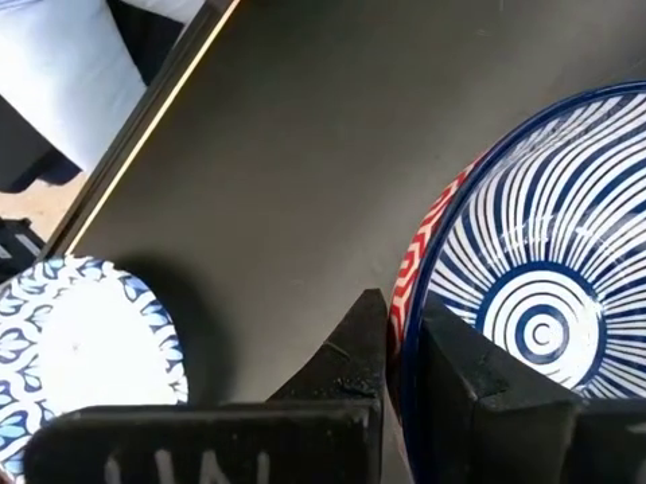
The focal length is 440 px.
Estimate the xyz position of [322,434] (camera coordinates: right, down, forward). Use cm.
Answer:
(0.0, 1.5, 3.5)

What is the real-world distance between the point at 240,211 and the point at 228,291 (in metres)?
0.063

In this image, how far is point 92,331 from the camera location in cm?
37.5

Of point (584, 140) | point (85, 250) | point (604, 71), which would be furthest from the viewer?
point (85, 250)

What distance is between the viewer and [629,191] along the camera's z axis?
0.408ft

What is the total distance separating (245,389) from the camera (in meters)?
0.348

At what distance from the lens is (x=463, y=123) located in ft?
0.983

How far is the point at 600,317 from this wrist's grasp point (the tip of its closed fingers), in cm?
7.2

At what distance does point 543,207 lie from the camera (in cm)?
12.8

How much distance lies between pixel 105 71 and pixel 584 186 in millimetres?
658

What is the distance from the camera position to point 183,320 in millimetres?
363

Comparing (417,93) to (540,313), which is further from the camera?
(417,93)

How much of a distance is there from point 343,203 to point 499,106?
129 mm

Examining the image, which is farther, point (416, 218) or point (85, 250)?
point (85, 250)

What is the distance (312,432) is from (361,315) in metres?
0.054

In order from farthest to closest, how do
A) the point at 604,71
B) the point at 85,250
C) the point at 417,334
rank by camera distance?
the point at 85,250 > the point at 604,71 > the point at 417,334

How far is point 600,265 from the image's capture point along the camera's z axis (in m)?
0.131

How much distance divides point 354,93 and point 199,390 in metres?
0.261

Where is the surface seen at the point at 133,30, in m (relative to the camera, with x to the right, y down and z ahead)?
(-0.302, -0.341, 0.729)

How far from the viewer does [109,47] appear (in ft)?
2.037

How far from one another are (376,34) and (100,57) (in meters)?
0.458

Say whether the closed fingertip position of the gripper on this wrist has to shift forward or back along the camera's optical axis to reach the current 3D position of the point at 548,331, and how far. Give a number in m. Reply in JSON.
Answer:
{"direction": "forward", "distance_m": 0.025}

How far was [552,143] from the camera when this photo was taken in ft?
0.393

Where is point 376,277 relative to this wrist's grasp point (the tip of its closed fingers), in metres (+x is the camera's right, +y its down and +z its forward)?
(0.018, 0.008, 0.210)

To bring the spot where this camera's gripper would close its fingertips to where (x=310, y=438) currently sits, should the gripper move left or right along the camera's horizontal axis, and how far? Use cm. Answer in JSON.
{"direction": "left", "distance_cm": 2.2}

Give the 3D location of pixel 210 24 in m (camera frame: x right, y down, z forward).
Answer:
(-0.089, -0.173, 0.356)
